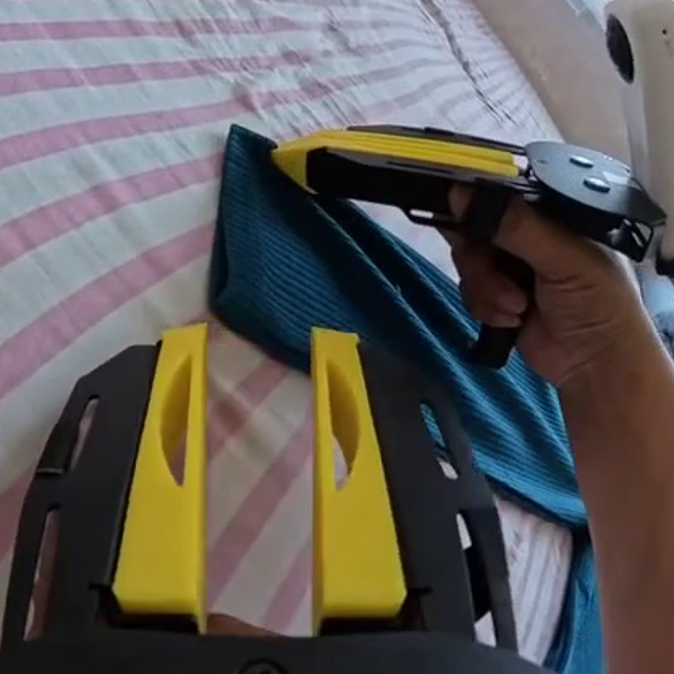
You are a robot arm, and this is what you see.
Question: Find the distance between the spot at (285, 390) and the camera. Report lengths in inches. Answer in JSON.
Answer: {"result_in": 10.6}

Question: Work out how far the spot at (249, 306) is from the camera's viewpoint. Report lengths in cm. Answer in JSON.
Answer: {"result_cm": 25.2}

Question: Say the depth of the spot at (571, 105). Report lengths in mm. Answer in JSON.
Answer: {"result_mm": 2021}

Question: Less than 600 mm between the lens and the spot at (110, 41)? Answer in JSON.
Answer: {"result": true}

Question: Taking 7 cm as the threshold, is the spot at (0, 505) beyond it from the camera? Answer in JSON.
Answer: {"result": true}

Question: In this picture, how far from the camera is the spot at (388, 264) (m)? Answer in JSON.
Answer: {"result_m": 0.350}

